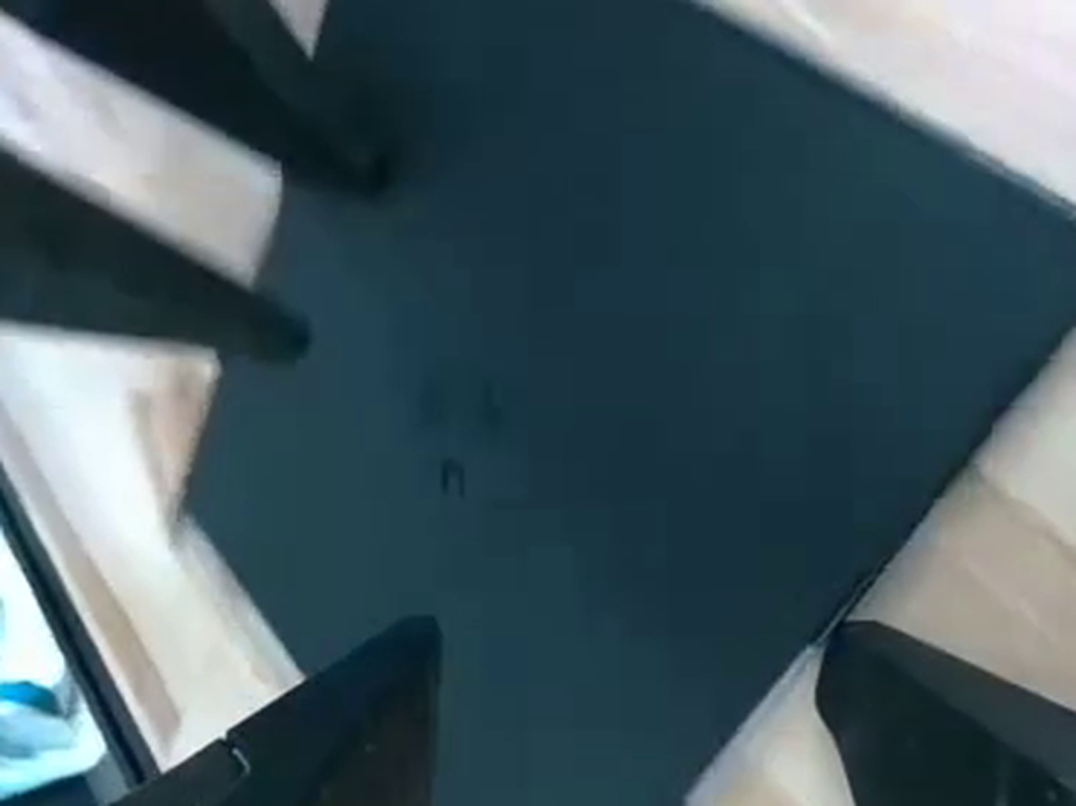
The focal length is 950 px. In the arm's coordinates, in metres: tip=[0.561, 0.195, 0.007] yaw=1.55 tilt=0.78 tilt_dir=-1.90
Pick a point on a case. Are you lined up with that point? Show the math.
Case: pixel (633, 482)
Going straight down, the gripper lands at: (691, 660)
Gap right in the picture ≈ -0.009 m
Gap up in the picture ≈ 0.021 m
Picture right, in the arm's axes = (cos(yaw), sin(yaw)) = (cos(1.55), sin(1.55)) = (0.021, 1.000)
Picture up, in the arm's axes = (-sin(yaw), cos(yaw)) = (-1.000, 0.021)
Move = gap right * picture right + gap up * picture up = -0.009 * (0.021, 1.000) + 0.021 * (-1.000, 0.021) = (-0.021, -0.009) m
Target = tip + move = (0.561, 0.195) + (-0.021, -0.009) = (0.540, 0.186) m
Distance to move = sqrt((-0.021)^2 + (-0.009)^2) = 0.023 m
Lined up (within 0.02 m)? 0.023 >= 0.02, so no
